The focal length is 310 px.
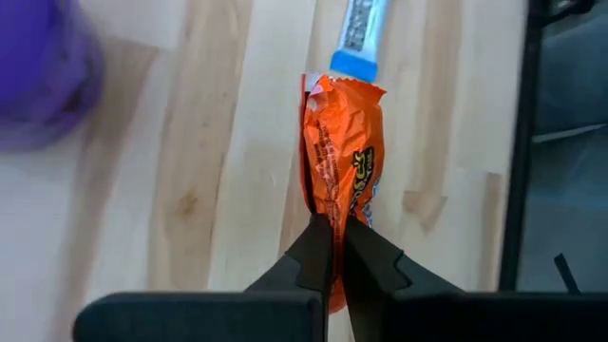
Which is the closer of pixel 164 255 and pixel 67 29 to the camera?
pixel 67 29

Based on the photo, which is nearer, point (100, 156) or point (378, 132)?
point (378, 132)

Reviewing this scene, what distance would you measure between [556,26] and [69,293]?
0.420 m

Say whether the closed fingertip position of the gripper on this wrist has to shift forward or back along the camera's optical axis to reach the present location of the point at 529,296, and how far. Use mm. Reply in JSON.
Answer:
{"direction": "back", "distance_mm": 74}

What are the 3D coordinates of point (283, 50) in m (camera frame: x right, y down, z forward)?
(-0.016, -0.087, 0.217)

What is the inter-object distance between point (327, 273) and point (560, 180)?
29.9cm

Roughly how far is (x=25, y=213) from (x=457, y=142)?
11.79 inches

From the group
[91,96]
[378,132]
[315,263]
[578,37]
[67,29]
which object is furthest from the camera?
[578,37]

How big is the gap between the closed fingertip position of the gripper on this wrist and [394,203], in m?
0.137

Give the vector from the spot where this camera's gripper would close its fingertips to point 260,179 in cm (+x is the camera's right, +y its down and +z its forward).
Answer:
(-4.2, -1.5, 10.2)

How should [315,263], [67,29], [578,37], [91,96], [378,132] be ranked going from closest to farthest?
[315,263]
[378,132]
[67,29]
[91,96]
[578,37]

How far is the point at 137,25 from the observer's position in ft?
0.641

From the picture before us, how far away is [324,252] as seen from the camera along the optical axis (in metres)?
0.076

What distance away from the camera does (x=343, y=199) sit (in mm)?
92

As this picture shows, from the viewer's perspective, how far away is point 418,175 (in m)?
0.239

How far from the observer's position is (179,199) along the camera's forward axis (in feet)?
0.653

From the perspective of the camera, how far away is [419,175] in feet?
0.785

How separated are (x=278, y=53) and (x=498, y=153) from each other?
7.74 inches

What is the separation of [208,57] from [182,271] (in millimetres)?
142

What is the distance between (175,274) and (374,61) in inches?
8.00

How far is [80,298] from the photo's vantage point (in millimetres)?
185

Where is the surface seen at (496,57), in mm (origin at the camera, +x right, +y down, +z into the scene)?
(161, -99, 258)

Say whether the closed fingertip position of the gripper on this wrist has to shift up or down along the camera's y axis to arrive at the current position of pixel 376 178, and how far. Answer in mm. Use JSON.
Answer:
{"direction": "up", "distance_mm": 18}

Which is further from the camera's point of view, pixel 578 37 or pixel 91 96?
pixel 578 37

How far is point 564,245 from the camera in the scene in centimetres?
26.8

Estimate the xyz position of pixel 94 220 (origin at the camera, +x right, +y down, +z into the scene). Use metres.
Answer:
(-0.131, 0.029, 0.188)

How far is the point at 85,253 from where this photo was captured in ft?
0.610
